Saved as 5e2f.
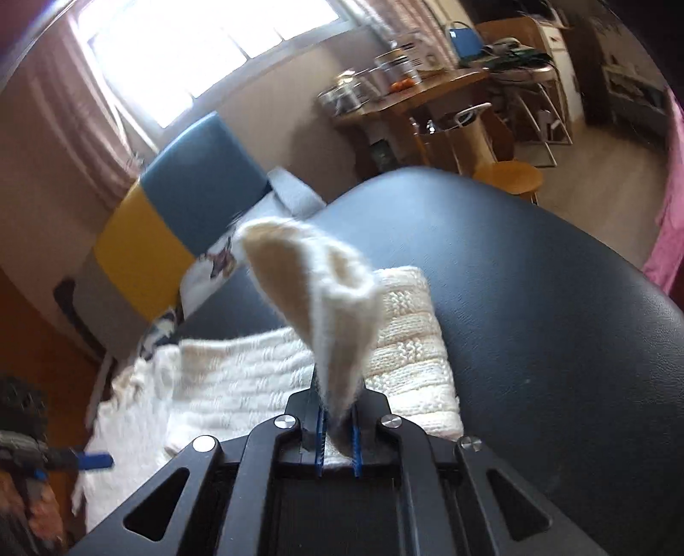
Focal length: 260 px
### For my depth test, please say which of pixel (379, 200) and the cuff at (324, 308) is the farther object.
pixel (379, 200)

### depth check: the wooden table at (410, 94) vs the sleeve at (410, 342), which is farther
wooden table

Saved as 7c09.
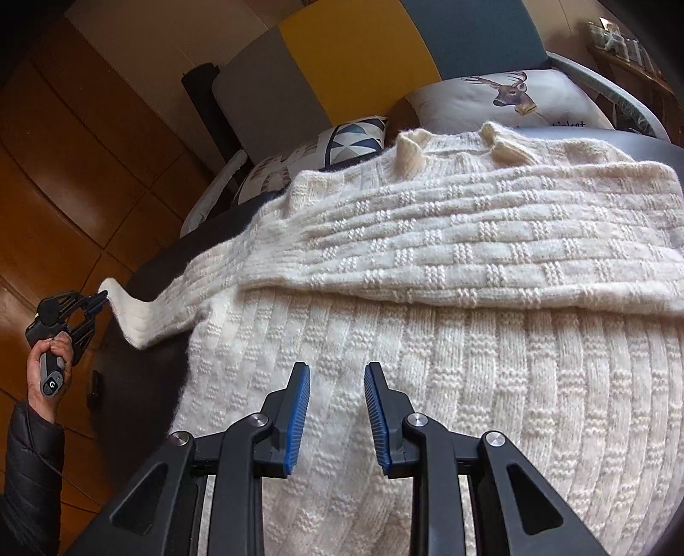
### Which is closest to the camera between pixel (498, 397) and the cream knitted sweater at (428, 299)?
pixel (498, 397)

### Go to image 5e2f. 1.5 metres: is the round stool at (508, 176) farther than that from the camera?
Nope.

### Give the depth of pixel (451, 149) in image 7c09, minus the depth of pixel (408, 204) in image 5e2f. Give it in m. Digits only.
-0.056

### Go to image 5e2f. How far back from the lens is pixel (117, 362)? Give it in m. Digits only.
0.953

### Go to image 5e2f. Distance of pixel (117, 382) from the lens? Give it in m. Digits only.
0.358

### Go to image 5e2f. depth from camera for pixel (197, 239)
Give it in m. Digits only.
0.830

